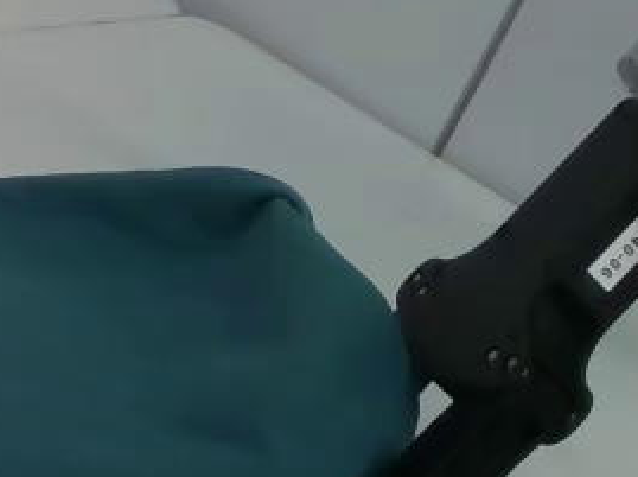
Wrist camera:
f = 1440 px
please estimate depth for pixel 304,88
(Unit: centimeters) Round it.
about 88 cm
Measure how far pixel 138,107 and pixel 304,88 are from each other. (Unit: centimeters) Round it.
about 18 cm
If you measured from the camera, would pixel 65,167 or pixel 482,471 be closer?
pixel 482,471
depth of pixel 138,107
(Unit: centimeters) Round it.
about 73 cm
